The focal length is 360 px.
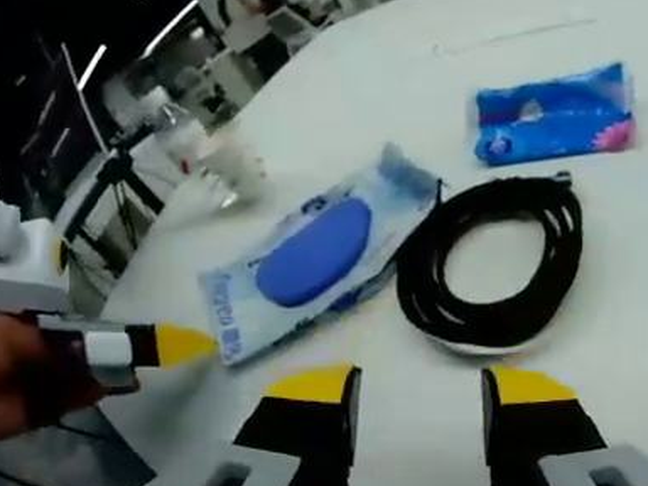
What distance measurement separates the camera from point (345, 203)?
294 millimetres

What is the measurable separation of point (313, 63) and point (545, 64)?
604mm

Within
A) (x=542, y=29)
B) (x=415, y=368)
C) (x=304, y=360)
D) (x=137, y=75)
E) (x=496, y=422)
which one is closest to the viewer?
(x=496, y=422)

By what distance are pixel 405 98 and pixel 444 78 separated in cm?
5.4

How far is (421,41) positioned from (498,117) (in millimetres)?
351

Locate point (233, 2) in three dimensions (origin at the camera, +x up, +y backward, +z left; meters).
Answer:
(2.114, -2.671, 0.965)

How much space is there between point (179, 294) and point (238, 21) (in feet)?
10.600

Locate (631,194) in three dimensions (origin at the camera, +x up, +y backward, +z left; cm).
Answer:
(2.4, -15.2, -18.0)

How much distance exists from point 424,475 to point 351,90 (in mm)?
495

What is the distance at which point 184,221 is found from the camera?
0.526m

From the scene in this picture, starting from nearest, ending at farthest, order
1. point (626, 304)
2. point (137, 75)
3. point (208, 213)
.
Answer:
point (626, 304), point (208, 213), point (137, 75)

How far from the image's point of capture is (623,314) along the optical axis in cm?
12.4

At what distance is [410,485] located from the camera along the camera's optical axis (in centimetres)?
14.0

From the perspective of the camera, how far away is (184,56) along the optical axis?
448.8 cm

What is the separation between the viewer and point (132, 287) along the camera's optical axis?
49.8 cm

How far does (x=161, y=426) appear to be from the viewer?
0.269 meters

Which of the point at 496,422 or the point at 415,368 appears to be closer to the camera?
the point at 496,422

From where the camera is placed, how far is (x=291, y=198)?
1.233 ft

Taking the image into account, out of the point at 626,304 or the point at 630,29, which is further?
the point at 630,29

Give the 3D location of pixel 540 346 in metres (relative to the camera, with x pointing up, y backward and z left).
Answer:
(-0.054, -0.144, -0.100)

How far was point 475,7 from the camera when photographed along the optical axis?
1.669 feet

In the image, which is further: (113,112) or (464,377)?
(113,112)

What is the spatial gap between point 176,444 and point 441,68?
498 mm
